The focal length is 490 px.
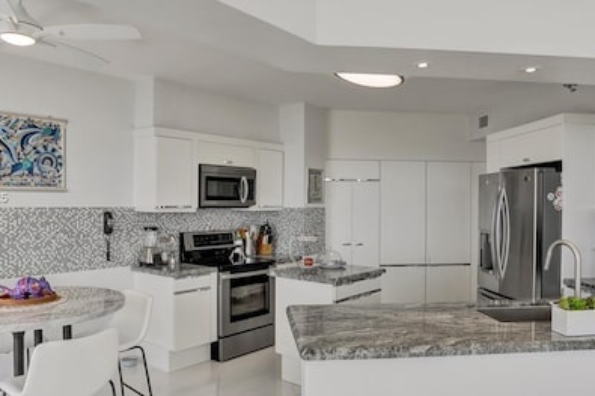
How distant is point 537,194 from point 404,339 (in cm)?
263

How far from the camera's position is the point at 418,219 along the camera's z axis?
19.2ft

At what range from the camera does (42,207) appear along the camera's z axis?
3912 millimetres

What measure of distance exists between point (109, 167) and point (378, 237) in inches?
121

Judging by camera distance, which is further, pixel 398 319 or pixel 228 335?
pixel 228 335

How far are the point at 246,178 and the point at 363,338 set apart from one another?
319cm

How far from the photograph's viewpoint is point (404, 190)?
5.84 m

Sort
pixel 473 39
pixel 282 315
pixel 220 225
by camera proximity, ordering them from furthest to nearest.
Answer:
pixel 220 225, pixel 282 315, pixel 473 39

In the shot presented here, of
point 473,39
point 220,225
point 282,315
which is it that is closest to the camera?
point 473,39

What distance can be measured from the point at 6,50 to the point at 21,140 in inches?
26.5

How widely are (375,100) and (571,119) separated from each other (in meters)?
1.90

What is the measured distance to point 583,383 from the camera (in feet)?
6.85

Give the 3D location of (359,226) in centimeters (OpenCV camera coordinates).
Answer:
(73, 34, 577)

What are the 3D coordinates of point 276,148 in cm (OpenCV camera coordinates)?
(-24, -55, 545)

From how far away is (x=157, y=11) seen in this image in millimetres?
1777

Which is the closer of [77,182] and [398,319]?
[398,319]

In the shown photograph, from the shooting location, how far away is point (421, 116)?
5.90 meters

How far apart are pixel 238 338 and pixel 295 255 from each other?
1.28 metres

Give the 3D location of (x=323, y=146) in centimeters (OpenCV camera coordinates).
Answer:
(30, -60, 572)

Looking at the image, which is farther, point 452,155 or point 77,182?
point 452,155

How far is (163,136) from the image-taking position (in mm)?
4343

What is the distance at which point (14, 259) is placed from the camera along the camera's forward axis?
373 cm

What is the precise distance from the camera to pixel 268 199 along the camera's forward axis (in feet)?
17.7
